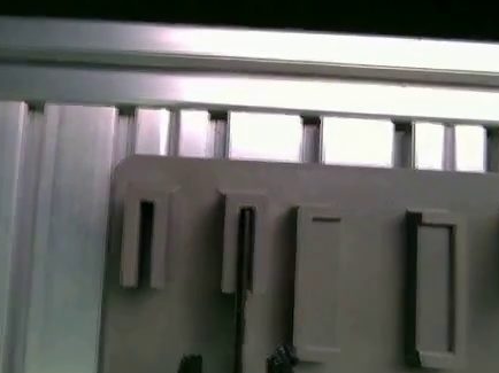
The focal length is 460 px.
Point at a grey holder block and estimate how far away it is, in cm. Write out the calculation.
Position in the image: (437, 249)
Edge pixels: (436, 210), (436, 368)
Size in pixels = 368 - 210 = 158 px
Actual size ≈ 6.0 cm
Depth = focal length × actual size / size in pixels = 460 × 6.0 / 158 = 17.5 cm
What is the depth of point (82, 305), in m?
0.186
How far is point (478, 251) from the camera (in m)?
0.184
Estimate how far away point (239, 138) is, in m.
0.191
